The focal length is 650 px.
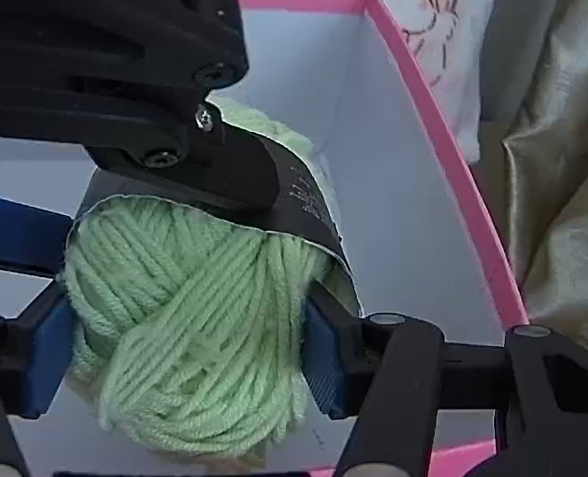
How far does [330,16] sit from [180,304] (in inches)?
7.91

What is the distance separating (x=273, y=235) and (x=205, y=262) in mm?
14

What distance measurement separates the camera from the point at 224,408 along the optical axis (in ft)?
0.40

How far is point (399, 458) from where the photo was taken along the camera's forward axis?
0.07 meters

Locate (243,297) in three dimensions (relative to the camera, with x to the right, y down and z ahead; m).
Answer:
(-0.009, 0.011, 0.122)

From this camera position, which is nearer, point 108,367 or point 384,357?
point 384,357

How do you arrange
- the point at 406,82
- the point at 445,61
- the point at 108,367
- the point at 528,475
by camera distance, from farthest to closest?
1. the point at 445,61
2. the point at 406,82
3. the point at 108,367
4. the point at 528,475

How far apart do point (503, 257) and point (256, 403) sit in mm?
103

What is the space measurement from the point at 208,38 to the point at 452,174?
15.6cm

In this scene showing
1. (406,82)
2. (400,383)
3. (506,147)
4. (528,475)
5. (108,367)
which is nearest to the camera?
(528,475)

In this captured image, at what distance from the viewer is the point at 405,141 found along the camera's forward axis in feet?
0.83

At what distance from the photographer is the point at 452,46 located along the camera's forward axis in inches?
15.73

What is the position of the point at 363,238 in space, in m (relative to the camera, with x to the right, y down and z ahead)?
(0.030, 0.000, 0.289)

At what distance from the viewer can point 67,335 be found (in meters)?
0.12

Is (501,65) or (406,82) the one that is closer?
(406,82)

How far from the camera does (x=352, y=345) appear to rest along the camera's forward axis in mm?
105

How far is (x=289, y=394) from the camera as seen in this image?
0.13m

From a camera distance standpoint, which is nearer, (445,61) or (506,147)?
(445,61)

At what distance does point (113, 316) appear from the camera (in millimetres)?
119

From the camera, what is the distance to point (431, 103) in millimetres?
236

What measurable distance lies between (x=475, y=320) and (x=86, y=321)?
12.8cm

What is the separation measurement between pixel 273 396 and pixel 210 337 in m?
0.02

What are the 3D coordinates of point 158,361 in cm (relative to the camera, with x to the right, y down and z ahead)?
(-2.4, 2.3, 11.8)
